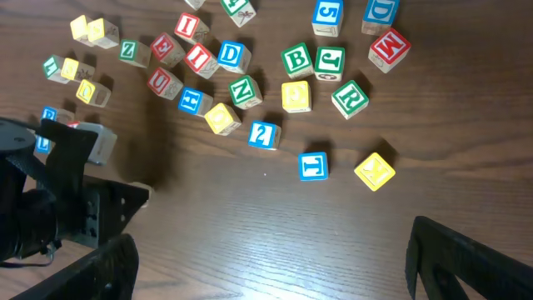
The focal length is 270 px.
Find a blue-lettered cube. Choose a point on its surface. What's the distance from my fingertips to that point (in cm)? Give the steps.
Where the fingertips would meet: at (263, 248), depth ≈ 9.5 cm
Blue-lettered cube: at (314, 165), depth ≈ 30.0 cm
Ahead = object depth - fingertip depth = 30.0 - 9.5 = 20.5 cm
Right of the fingertips ≈ 5.6 cm
Down from the fingertips ≈ -1.6 cm
Total distance = √(ahead² + right² + down²) = √(20.5² + 5.6² + (-1.6)²) = 21.3 cm
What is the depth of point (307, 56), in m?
0.309
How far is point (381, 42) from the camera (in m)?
0.286
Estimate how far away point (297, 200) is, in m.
0.334
